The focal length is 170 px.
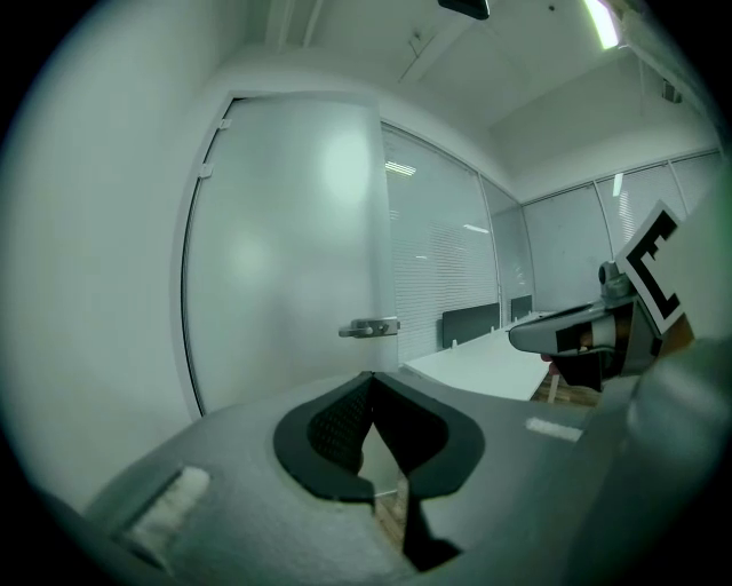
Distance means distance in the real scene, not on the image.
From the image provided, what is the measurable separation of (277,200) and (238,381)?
775 mm

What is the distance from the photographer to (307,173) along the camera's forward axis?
0.715 meters

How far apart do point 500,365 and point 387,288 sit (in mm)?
652

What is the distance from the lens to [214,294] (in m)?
0.537

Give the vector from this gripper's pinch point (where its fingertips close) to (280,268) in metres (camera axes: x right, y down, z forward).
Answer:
(-0.361, -0.145, 0.545)

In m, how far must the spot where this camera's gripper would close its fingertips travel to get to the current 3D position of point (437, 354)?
0.938

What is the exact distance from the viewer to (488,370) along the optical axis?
622 mm

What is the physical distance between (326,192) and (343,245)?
0.277 meters

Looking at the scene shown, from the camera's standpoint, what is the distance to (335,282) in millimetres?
749

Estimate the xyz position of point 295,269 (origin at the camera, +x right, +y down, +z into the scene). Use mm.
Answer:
(-298, -89, 681)

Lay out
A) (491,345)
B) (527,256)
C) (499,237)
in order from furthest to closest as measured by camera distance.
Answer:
(527,256) → (499,237) → (491,345)

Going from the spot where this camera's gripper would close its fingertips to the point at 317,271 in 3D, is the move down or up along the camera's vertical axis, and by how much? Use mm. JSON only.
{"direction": "up", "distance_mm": 136}

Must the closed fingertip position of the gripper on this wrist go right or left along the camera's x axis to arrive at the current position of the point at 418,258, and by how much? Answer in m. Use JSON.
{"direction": "right", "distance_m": 0.276}

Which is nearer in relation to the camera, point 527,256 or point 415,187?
point 415,187

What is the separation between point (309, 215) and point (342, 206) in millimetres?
171

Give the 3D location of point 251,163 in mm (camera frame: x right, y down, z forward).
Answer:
(-543, -596, 603)

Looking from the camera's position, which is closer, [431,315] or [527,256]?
[431,315]

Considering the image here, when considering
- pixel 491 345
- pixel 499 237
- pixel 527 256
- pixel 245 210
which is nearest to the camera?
pixel 245 210

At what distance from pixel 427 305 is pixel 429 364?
1.078 ft

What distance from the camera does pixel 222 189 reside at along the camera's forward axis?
1.809 feet

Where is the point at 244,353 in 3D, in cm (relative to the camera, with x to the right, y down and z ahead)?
(-48.3, 24.3, 57.1)

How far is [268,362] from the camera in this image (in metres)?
0.607

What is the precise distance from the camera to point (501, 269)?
4.386 feet

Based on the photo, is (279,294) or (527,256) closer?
(279,294)

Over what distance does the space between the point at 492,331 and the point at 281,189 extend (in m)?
1.609

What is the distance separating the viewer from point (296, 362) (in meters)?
0.656

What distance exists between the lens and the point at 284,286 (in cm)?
65.7
